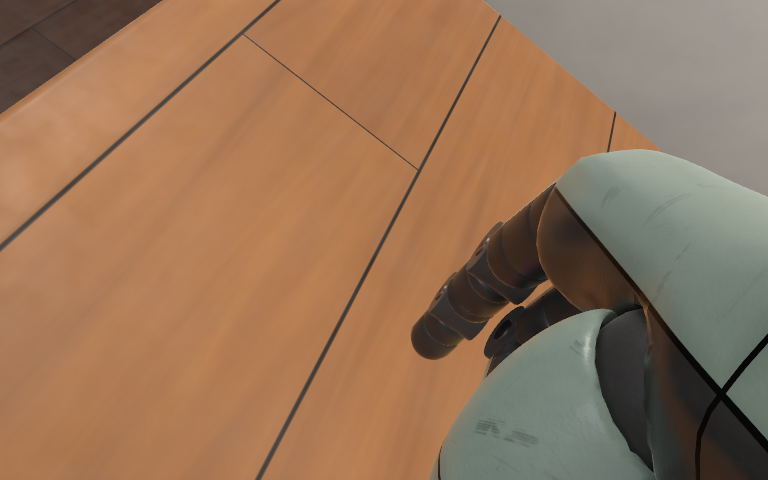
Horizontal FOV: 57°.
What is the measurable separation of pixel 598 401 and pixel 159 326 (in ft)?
0.91

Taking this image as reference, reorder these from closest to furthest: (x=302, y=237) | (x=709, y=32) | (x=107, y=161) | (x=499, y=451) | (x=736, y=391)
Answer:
(x=736, y=391) → (x=499, y=451) → (x=107, y=161) → (x=302, y=237) → (x=709, y=32)

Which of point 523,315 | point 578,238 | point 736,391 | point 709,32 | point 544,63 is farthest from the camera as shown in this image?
point 709,32

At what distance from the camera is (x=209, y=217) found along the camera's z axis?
0.38m

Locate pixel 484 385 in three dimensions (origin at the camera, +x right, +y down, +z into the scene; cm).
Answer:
(1.4, 2.0, 9.8)

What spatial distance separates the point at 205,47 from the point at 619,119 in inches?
17.00

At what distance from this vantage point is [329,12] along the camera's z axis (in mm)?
531

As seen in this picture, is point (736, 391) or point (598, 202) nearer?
point (736, 391)

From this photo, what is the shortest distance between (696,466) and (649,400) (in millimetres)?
11

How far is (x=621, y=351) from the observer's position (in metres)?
0.09

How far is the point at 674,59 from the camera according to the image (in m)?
1.37

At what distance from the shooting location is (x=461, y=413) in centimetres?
10.0

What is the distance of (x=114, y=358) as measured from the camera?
0.31 meters

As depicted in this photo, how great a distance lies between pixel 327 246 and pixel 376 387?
87 mm

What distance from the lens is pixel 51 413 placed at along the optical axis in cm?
28.4

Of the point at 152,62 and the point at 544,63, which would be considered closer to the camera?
the point at 152,62

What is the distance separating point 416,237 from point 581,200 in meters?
0.33

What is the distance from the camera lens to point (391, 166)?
18.74 inches

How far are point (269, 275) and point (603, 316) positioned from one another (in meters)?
0.30

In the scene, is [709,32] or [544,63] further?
[709,32]

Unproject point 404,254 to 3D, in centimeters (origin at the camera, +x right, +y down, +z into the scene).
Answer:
(1.3, 0.9, 43.9)

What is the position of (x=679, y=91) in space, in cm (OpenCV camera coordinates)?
(58.8, -29.5, 140.3)

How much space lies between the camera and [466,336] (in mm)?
199
